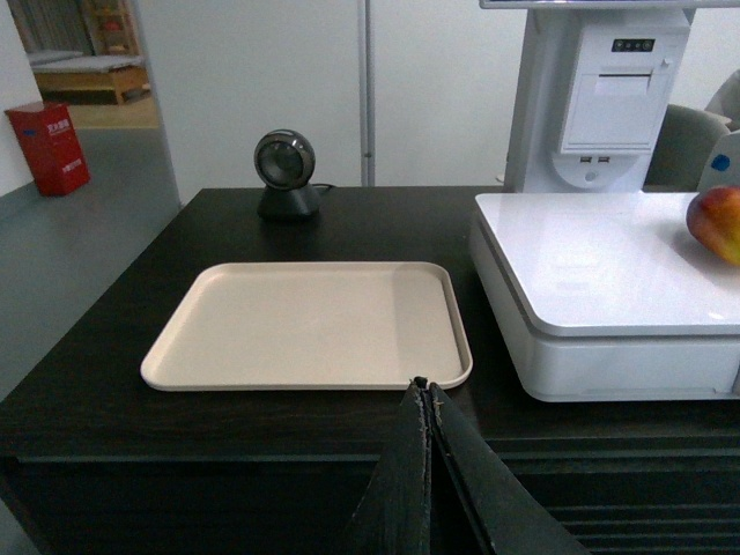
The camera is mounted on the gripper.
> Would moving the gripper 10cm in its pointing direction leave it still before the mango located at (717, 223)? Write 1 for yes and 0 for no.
1
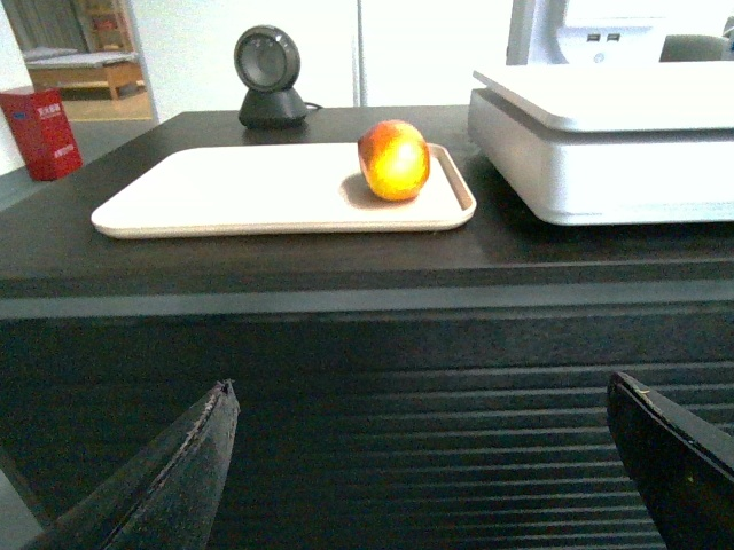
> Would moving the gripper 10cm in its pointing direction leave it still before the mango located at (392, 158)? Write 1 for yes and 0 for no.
1
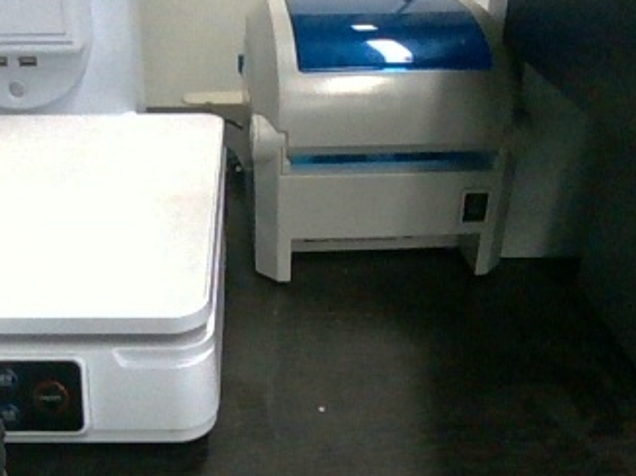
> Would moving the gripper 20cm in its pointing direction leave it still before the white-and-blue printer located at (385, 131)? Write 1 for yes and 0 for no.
1
